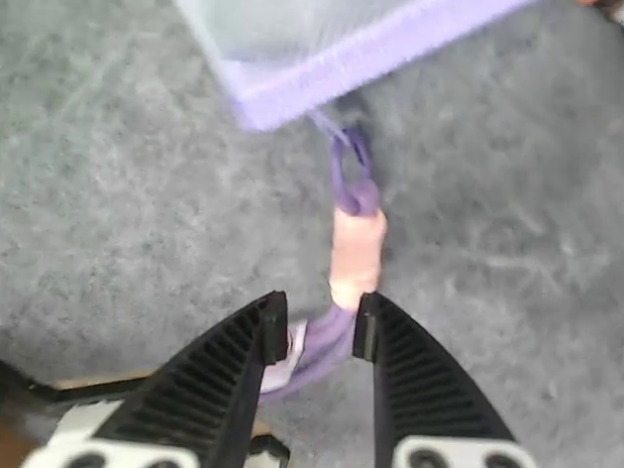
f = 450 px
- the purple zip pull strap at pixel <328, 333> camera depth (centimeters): 17.0
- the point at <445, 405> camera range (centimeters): 8.7
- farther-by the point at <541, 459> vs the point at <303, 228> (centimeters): 4.6
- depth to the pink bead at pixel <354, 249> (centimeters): 14.6
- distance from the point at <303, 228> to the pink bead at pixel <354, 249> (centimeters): 1.8
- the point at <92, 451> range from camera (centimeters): 7.3
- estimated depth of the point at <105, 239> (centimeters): 16.0
